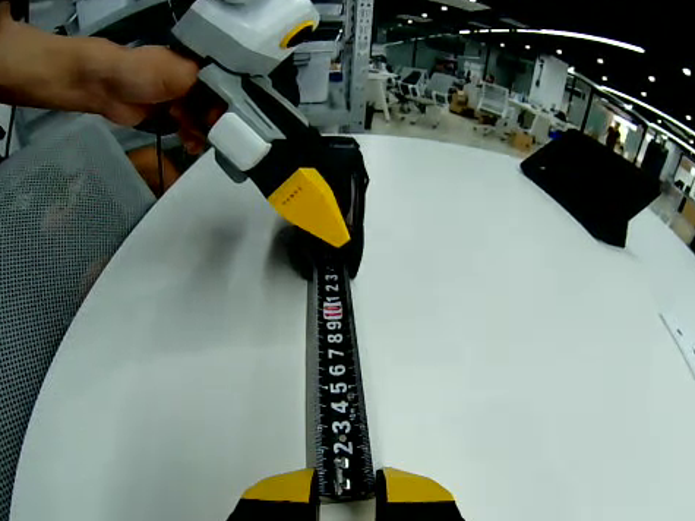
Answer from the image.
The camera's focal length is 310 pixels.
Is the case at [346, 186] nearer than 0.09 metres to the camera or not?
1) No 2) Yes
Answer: 1)
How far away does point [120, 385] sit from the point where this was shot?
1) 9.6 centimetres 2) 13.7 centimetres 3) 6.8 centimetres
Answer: 2)
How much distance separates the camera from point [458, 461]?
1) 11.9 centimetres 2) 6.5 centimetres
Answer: 1)
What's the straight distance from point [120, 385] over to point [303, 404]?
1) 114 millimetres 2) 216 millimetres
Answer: 1)
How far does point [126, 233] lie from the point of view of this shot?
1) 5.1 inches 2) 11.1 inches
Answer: 2)
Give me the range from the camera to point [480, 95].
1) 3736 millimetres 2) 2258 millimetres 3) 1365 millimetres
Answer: 1)
